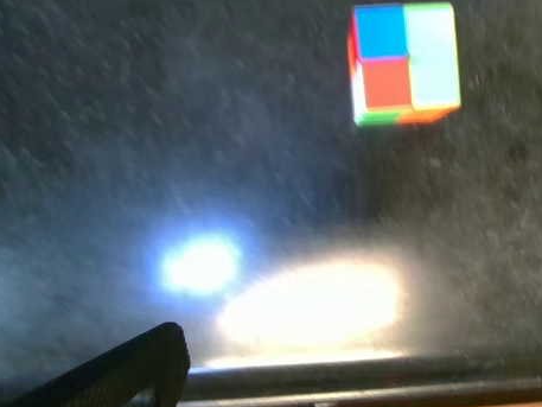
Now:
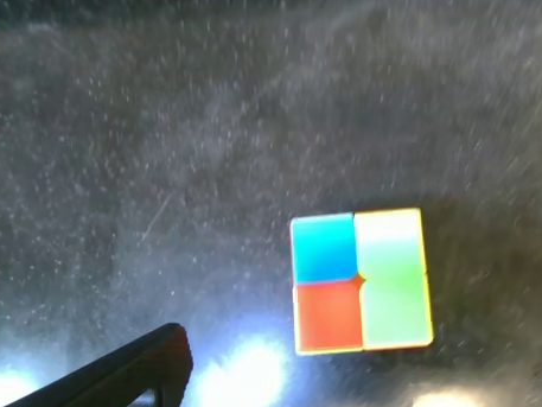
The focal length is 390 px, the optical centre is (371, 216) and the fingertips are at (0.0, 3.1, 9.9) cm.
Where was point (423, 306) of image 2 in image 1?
[455, 77]
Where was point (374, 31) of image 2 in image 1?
out of view
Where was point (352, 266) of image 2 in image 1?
[403, 46]
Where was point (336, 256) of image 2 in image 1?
[391, 38]
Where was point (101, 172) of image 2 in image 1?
out of view
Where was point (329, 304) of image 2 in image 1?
[386, 75]
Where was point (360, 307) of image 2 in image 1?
[409, 78]
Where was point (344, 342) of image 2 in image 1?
[398, 103]
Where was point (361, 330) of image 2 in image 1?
[410, 94]
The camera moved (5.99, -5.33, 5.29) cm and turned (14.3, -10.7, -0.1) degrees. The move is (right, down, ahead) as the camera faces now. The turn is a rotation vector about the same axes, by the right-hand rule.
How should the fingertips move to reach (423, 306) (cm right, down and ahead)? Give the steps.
In image 1: (455, 77)
Lens distortion: small
Corrected for the turn = (455, 77) rotated by (-14.3, 10.7, 0.1) degrees = (529, 175)
Shift in y = 175 - 306 = -131 px
Pixels from centre = 175 - 216 = -41 px
Depth = (focal length * move down - pixels from centre * move ahead) / shift = (390 * (-5.33) - (-41) * 5.29) / (-131) = (-2078.7 - (-216.89)) / (-131) = -1861.81 / (-131) = 14.2 cm
Right of the camera = (x - centre x) * depth / focal length = (423 - 371) * 14.2 / 390 = 1.9 cm
Down from the camera = (y - centre y) * depth / focal length = (306 - 216) * 14.2 / 390 = 3.3 cm
Offset = (right, down, depth) - fingertips = (1.9, 3.3, 14.2) - (0.0, 3.1, 9.9) = (1.9, 0.2, 4.3) cm
Would closing now pinch that exact spot? no
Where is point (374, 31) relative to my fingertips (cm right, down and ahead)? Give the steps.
In image 1: out of view, so can't triangulate
Depth: about 22.0 cm
Right of the camera = (x - centre x) * depth / focal length = (374 - 371) * 22.0 / 390 = 0.2 cm
Down from the camera = (y - centre y) * depth / focal length = (31 - 216) * 22.0 / 390 = -10.4 cm
Offset = (right, down, depth) - fingertips = (0.2, -10.4, 22.0) - (0.0, 3.1, 9.9) = (0.2, -13.5, 12.1) cm
Would closing now pinch that exact spot? no
